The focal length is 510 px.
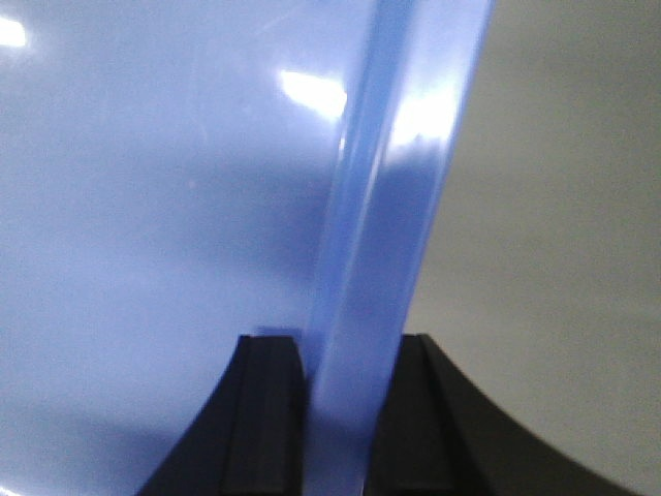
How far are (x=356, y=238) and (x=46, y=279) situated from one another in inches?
3.83

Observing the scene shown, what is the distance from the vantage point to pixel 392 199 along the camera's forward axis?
0.294 feet

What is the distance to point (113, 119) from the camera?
132 millimetres

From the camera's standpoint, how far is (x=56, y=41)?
0.126m

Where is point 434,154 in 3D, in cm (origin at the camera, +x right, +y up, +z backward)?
(1.8, 1.3, -8.8)

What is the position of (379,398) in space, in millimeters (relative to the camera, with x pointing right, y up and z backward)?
(9, -29, -87)

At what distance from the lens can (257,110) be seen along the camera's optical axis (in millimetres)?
131

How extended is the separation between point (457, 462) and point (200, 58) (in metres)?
0.107

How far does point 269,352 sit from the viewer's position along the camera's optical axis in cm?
10.1

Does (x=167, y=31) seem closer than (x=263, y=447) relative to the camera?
No

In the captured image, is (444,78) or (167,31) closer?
(444,78)

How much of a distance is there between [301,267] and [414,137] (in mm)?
60

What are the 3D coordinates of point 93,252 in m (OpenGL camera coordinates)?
(-0.065, -0.006, -0.140)

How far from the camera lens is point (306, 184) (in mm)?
134

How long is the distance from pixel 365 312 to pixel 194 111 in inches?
2.92

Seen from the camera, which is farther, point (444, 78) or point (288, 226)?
point (288, 226)

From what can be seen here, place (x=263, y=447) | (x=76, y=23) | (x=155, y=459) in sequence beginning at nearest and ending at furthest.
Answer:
(x=263, y=447), (x=76, y=23), (x=155, y=459)

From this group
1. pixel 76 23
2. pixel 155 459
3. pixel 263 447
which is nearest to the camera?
pixel 263 447

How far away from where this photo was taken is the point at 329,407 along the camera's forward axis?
9.2 centimetres

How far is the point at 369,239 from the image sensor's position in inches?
3.61

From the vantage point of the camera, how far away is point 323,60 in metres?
0.125

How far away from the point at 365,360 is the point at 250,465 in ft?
0.089

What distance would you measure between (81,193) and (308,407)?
0.086 meters
